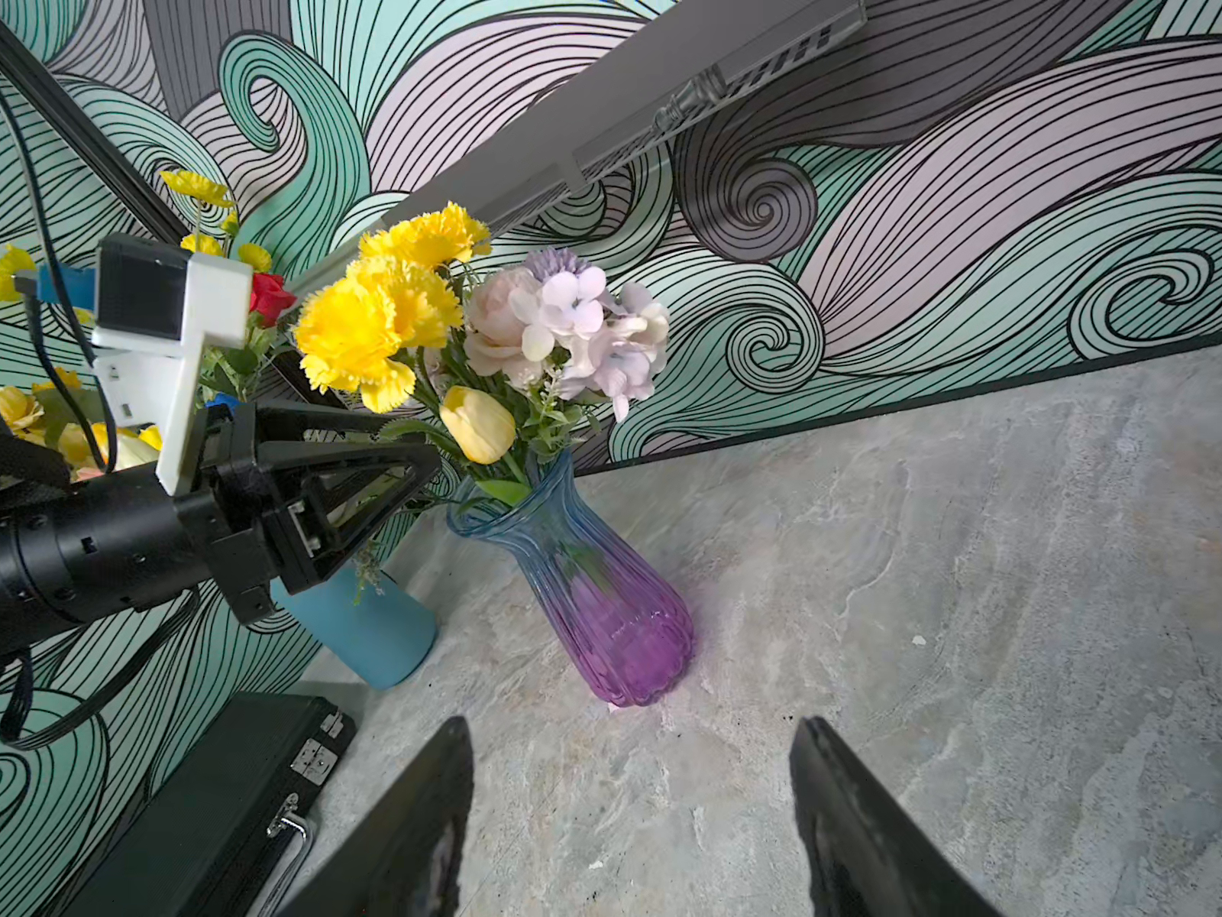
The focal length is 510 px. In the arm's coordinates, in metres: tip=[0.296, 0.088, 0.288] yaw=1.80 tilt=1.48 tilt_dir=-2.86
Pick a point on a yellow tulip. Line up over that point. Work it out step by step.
Yellow tulip: pixel (476, 418)
Where the gripper would land: below the image
Offset right in the image: about -0.087 m
Offset up in the image: about 0.182 m
Image right, in the arm's axes = (cos(yaw), sin(yaw)) = (cos(1.80), sin(1.80)) = (-0.227, 0.974)
Image up, in the arm's axes = (-sin(yaw), cos(yaw)) = (-0.974, -0.227)
Move = offset right * image right + offset up * image up = -0.087 * (-0.227, 0.974) + 0.182 * (-0.974, -0.227) = (-0.158, -0.126) m
Goal = tip + move = (0.296, 0.088) + (-0.158, -0.126) = (0.138, -0.038) m
Distance to move = sqrt((-0.158)^2 + (-0.126)^2) = 0.202 m
Lined up to begin with (within 0.02 m)? 0.202 >= 0.02, so no
